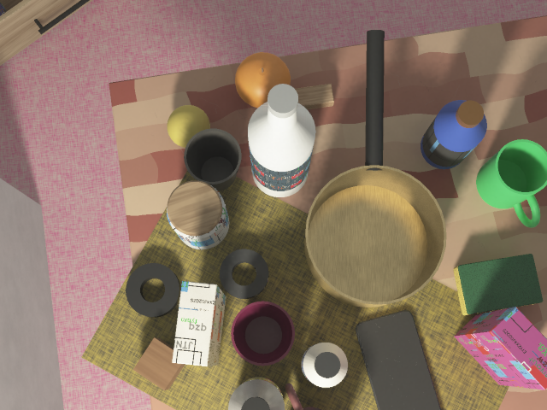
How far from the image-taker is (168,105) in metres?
1.097

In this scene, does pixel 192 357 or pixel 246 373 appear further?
pixel 246 373

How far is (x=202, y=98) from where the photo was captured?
1099 mm

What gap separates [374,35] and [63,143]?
103.0 centimetres

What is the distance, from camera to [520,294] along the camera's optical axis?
1.016 metres

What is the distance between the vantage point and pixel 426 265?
1.035 metres

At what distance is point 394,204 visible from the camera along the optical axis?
1.067 m

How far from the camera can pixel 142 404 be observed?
5.615ft

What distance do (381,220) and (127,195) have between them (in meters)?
0.339

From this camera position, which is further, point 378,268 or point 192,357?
point 378,268

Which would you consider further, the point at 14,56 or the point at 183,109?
the point at 14,56

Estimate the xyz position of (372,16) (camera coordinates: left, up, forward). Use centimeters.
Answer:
(-23.1, 44.0, 187.8)

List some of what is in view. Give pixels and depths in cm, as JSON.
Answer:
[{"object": "block", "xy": [315, 96], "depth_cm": 107.7}]

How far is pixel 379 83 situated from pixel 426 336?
33.0cm

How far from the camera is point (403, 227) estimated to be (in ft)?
3.482

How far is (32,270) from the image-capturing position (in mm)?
1636

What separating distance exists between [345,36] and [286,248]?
0.937 m

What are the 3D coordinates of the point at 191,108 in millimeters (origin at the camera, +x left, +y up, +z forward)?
(106, 125, 1045)
